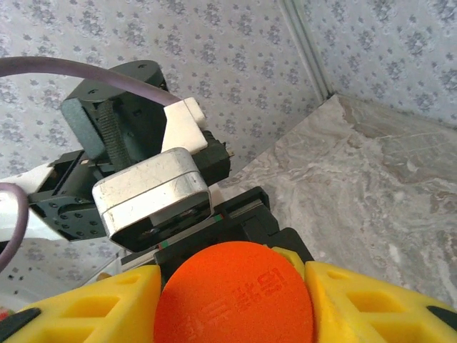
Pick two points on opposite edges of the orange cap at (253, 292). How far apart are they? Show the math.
Physical size: about 4.5 cm
Edges: (163, 292), (307, 292)
Size in pixels = 307 - 163 = 144 px
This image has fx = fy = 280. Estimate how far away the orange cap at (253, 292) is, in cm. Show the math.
Distance = focal length * physical size / size in pixels = 280 * 4.5 / 144 = 8.8 cm
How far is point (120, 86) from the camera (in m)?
0.143
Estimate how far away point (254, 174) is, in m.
0.751
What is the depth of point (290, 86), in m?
0.813
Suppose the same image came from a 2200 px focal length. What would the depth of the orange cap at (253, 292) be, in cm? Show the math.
Distance = focal length * physical size / size in pixels = 2200 * 4.5 / 144 = 68.8 cm
